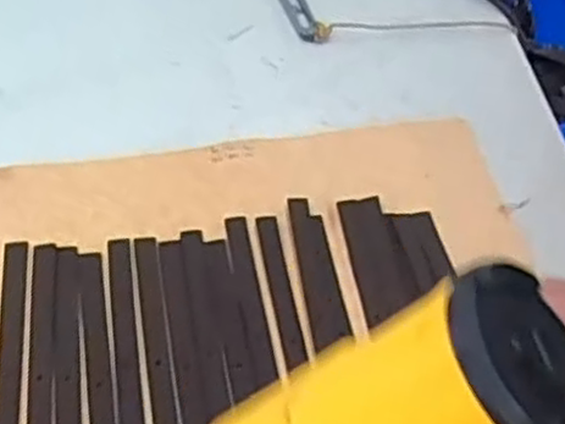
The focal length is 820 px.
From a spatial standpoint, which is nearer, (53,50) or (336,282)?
(336,282)

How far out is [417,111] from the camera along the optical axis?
678 millimetres

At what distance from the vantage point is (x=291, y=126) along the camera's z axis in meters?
0.664

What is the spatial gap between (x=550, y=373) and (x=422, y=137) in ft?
1.315

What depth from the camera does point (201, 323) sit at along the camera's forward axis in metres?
0.547

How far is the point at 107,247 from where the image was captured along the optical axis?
57.7 cm

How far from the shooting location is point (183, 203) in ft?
1.981

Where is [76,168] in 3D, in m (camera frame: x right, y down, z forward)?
(-0.153, -0.033, 0.614)

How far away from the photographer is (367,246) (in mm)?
587

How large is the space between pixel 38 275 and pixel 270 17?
30.9cm

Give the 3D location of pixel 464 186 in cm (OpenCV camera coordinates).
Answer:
(13.8, -1.9, 61.9)

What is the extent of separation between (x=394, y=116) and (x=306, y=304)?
200 mm

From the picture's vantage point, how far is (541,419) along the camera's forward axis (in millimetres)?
243

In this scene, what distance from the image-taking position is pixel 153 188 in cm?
60.9

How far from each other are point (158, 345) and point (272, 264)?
3.89 inches

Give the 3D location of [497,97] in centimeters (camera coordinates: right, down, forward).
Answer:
(18.0, -9.6, 68.8)

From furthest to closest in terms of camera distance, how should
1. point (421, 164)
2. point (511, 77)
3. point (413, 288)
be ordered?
point (511, 77) → point (421, 164) → point (413, 288)

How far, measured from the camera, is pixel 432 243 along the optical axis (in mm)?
588

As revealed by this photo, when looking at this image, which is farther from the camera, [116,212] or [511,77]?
[511,77]

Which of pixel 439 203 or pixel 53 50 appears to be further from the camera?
pixel 53 50

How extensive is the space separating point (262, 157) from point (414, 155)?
0.382ft

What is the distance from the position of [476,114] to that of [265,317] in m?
0.258

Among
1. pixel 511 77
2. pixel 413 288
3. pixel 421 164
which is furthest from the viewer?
pixel 511 77
